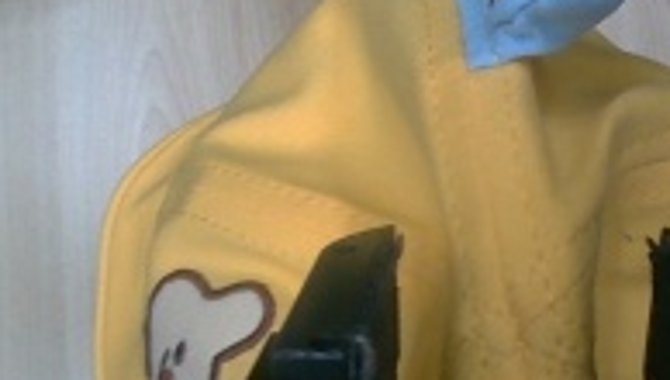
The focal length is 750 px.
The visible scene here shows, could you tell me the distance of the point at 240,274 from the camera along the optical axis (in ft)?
0.44

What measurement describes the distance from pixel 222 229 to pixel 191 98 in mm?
265

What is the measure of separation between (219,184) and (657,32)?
333 millimetres

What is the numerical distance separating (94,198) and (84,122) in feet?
0.12

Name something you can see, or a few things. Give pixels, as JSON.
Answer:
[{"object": "yellow hat", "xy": [481, 209]}]

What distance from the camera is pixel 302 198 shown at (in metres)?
0.13

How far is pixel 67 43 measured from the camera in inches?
15.72

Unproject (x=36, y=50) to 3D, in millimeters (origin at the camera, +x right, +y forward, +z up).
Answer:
(-143, 399, 67)

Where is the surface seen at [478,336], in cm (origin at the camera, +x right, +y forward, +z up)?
(2.2, 11.2, -2.2)

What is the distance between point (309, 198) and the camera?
0.13 m

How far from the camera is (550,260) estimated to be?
0.360 feet

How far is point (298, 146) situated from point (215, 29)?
27.8 cm

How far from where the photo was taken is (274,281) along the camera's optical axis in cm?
13.0

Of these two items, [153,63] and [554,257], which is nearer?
[554,257]

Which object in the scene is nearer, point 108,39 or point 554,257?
point 554,257

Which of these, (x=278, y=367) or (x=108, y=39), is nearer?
(x=278, y=367)

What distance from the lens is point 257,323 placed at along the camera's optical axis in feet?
0.42

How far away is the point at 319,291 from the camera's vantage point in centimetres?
8.7
